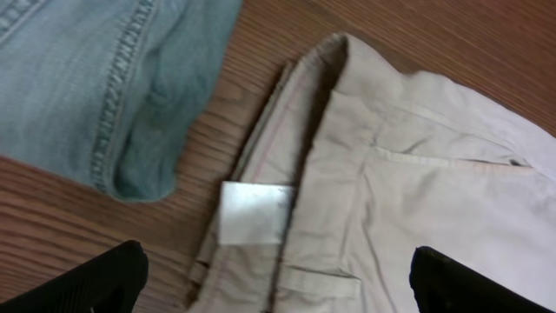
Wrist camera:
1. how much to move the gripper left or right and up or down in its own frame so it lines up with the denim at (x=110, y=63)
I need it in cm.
left by 8.7 / up by 5.2
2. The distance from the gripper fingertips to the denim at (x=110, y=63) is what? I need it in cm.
13.0
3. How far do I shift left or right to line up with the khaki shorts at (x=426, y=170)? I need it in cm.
right by 12.7
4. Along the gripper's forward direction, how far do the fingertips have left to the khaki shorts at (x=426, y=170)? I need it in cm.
14.2
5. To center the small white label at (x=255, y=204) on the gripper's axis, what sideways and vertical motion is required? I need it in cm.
left by 1.6 / down by 4.8
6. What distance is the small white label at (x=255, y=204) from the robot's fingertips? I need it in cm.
11.0
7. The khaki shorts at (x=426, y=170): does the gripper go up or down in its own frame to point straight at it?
down
